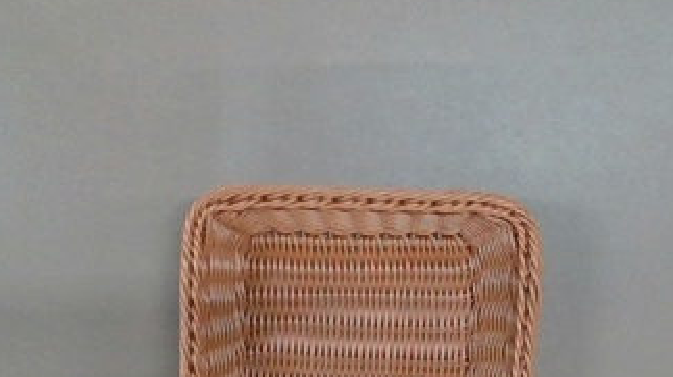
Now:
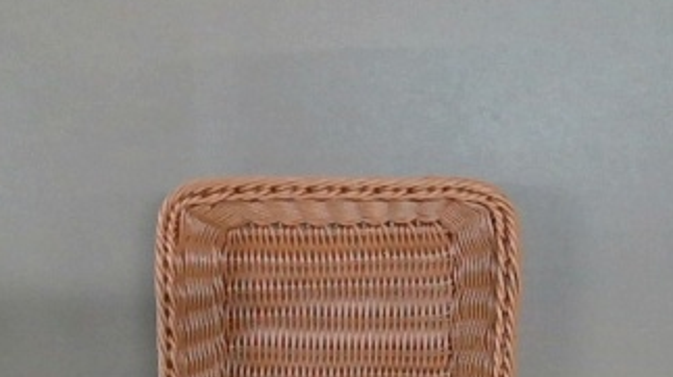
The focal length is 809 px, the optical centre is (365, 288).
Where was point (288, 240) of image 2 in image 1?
[310, 249]
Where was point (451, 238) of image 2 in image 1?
[471, 251]
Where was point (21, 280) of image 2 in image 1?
[45, 281]
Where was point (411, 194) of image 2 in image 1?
[435, 207]
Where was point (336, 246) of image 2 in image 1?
[358, 256]
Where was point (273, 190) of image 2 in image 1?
[300, 199]
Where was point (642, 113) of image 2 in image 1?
[662, 134]
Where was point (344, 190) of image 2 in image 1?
[370, 201]
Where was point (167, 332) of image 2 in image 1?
[190, 336]
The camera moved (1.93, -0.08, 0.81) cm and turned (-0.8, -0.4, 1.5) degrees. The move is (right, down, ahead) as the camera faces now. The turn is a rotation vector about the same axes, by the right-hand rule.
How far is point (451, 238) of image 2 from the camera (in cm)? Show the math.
Same point in image 1: (471, 251)
Lens distortion: small
With the camera's turn undone = (471, 251) rotated by (0.8, 0.4, -1.5) degrees = (476, 237)
Shift in x = 476 − 451 = 25 px
Pixels from centre = 476 − 365 = 111 px
Depth = (focal length × move right − pixels from centre × move ahead) ÷ shift = (809 × 1.93 − 111 × 0.81) ÷ 25 = (1561.37 − 89.91) ÷ 25 = 1471.46 ÷ 25 = 58.9 cm
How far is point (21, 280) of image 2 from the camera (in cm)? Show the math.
Same point in image 1: (45, 281)
Lens distortion: small
With the camera's turn undone = (45, 281) rotated by (0.8, 0.4, -1.5) degrees = (51, 278)
Shift in x = 51 − 21 = 30 px
Pixels from centre = 51 − 365 = -314 px
Depth = (focal length × move right − pixels from centre × move ahead) ÷ shift = (809 × 1.93 − (-314) × 0.81) ÷ 30 = (1561.37 − (-254.34)) ÷ 30 = 1815.71 ÷ 30 = 60.5 cm
